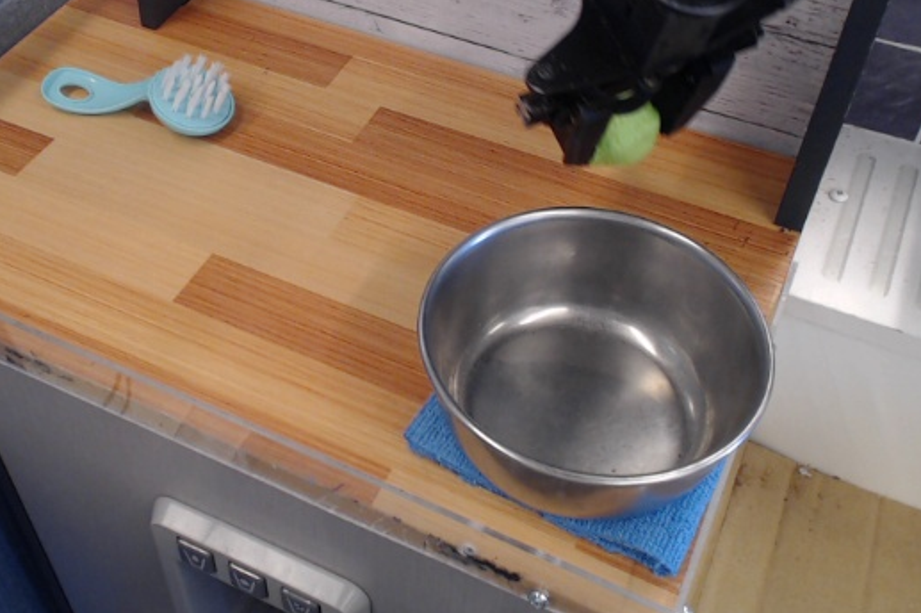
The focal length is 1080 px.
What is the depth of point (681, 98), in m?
0.433
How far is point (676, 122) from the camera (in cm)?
44.4
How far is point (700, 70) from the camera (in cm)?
41.2
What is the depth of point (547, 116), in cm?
40.4
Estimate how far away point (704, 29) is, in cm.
37.6
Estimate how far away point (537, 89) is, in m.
0.382
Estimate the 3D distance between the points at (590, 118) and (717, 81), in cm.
5.8
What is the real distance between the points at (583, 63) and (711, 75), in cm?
5.7
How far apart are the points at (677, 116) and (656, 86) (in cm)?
1.7
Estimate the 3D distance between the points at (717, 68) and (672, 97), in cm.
3.3
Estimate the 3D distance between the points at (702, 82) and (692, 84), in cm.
0.8
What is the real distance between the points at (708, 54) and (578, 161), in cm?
6.5
